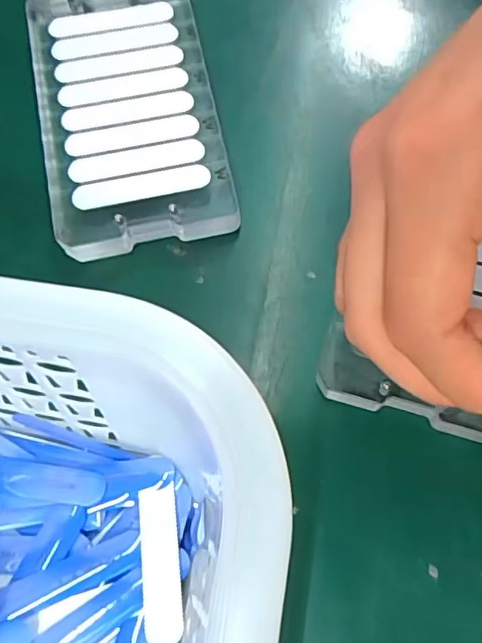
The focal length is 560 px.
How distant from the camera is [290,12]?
262 millimetres

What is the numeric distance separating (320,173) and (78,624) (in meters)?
0.181

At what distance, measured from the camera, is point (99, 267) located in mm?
222

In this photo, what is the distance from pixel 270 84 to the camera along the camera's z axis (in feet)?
0.800

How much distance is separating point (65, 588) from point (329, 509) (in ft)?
0.274

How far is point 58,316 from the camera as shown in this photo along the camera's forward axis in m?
0.124

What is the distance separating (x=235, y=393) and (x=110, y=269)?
0.116 meters

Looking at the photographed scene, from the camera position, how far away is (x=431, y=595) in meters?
0.171

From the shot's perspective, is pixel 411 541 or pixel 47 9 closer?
pixel 411 541

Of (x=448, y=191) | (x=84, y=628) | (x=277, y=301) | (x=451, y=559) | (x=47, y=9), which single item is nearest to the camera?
(x=448, y=191)

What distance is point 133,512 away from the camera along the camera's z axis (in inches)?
6.58

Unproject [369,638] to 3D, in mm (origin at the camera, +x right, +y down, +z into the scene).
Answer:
(41, 100, 168)

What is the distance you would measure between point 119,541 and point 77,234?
4.47 inches

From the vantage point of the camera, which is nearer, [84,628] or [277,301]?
[84,628]

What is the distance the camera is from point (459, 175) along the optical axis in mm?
109

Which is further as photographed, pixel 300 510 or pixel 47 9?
pixel 47 9

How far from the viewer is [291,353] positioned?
0.205m

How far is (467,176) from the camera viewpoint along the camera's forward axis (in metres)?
0.108

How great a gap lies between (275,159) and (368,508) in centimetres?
14.2

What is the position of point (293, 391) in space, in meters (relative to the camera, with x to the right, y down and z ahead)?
(0.020, 0.026, 0.200)

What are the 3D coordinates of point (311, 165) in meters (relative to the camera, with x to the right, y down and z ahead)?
(0.030, -0.065, 0.233)

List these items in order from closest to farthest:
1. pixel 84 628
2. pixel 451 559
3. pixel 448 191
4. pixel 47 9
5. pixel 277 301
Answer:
pixel 448 191
pixel 84 628
pixel 451 559
pixel 277 301
pixel 47 9

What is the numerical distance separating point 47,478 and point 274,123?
0.532ft
